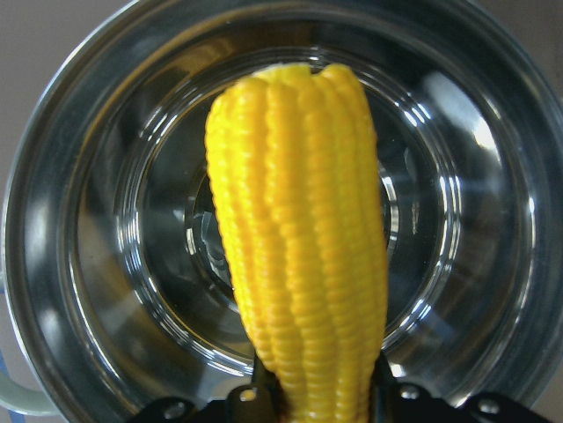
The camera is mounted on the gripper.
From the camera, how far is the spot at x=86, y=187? Depth: 18.4 cm.
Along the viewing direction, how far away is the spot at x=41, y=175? 16.1 cm, roughly.
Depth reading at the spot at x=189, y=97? Close to 21.8 cm.
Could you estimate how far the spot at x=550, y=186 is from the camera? Roughly 17.4 cm.
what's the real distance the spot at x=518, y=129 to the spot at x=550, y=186 Just about 2.9 cm.
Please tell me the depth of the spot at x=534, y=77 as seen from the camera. Close to 15.9 cm.
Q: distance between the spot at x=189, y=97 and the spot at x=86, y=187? Approximately 7.2 cm.
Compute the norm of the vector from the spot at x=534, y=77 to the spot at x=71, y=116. ~18.3 cm
